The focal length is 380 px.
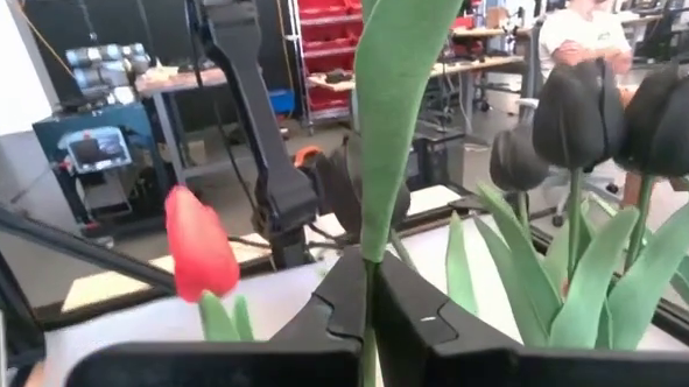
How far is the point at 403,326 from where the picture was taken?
7.1 cm

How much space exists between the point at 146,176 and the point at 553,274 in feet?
9.299

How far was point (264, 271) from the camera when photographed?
0.600 meters

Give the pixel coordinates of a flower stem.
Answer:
(368, 161)

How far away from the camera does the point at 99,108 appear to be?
2.083 meters

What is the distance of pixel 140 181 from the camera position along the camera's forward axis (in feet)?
8.364

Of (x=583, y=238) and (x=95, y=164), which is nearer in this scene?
(x=583, y=238)

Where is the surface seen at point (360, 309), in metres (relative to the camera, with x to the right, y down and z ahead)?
(0.003, 0.021, 0.069)

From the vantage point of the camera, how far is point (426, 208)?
0.735 m

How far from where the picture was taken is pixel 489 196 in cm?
18.8

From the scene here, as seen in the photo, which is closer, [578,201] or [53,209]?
[578,201]

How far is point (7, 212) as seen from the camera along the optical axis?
0.405 metres

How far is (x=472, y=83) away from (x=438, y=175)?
66.93 inches

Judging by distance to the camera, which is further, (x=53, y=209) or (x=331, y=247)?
(x=53, y=209)

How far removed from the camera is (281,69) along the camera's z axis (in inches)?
166.29

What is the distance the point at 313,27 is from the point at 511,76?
6.913 ft

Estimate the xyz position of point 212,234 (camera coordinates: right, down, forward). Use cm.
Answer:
(-5.2, 1.6, 14.8)

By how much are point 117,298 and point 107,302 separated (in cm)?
1.3
